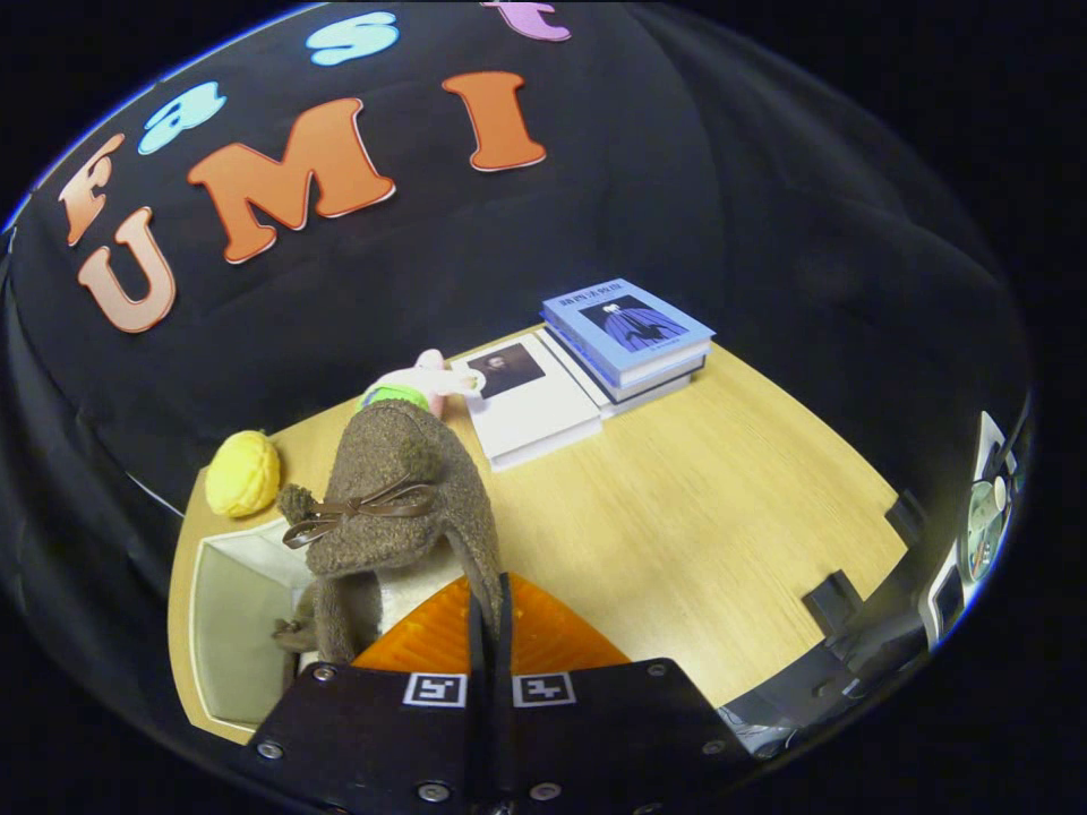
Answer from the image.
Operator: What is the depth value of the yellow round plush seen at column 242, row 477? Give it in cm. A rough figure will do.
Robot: 49 centimetres
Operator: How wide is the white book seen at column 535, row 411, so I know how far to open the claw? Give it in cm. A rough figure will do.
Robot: 16 centimetres
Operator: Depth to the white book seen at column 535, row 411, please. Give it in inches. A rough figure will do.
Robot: 20 inches
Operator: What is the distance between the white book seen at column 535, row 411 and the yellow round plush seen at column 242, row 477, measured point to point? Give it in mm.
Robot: 468 millimetres
